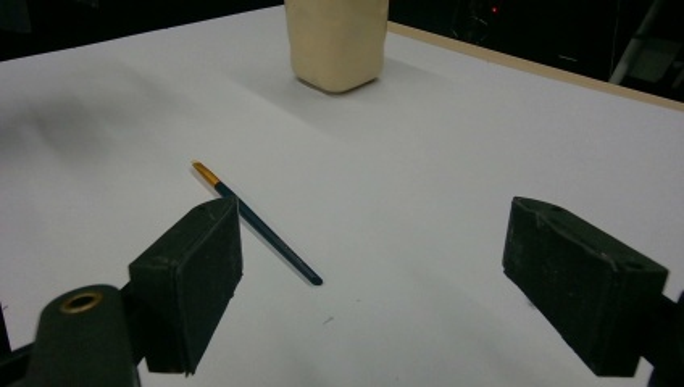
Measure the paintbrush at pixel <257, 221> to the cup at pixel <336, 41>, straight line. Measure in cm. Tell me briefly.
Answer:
~19.3 centimeters
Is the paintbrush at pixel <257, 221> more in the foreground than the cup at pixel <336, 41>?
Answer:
yep
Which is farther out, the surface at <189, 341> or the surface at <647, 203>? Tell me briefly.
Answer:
The surface at <647, 203> is more distant.
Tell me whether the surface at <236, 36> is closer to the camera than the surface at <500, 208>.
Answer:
nope
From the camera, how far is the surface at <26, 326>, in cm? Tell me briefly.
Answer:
Looks like 17.5 centimeters.
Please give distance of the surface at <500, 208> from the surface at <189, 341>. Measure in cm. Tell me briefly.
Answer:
Roughly 21.9 centimeters.
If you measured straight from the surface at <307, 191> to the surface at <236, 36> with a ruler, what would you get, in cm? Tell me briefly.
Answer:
It comes to 37.3 centimeters.
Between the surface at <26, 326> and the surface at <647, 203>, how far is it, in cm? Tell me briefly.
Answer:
Close to 38.0 centimeters.
